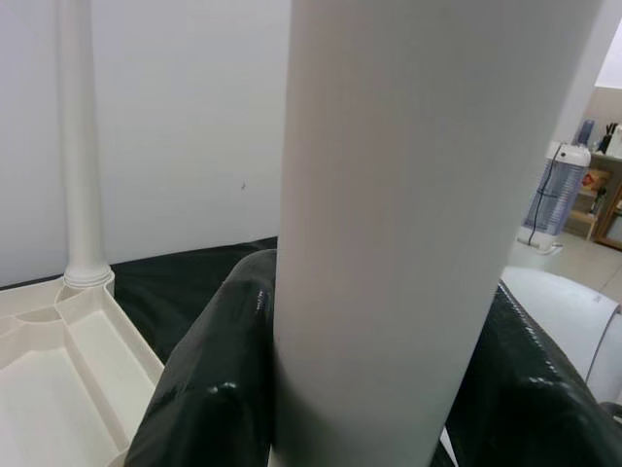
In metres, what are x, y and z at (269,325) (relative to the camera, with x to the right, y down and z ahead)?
(-0.007, 0.015, 0.064)

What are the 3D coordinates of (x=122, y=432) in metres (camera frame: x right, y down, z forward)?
(-0.159, 0.166, 0.325)

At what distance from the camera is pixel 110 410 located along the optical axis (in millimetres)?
342

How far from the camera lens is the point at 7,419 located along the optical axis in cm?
32.1

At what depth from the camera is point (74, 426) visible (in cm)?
32.6

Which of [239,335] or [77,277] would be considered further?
[77,277]

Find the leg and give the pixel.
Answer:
(408, 224)

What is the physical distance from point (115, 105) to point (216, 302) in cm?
52.2

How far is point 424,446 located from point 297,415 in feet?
0.070

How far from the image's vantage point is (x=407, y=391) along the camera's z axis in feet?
0.188

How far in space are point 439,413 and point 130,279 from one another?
0.575 m

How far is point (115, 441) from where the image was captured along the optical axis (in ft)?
1.039

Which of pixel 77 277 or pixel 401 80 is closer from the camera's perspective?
pixel 401 80

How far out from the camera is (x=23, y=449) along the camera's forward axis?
305mm

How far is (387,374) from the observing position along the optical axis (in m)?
0.056

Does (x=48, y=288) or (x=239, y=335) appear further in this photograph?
(x=48, y=288)

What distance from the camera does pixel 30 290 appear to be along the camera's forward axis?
422 millimetres
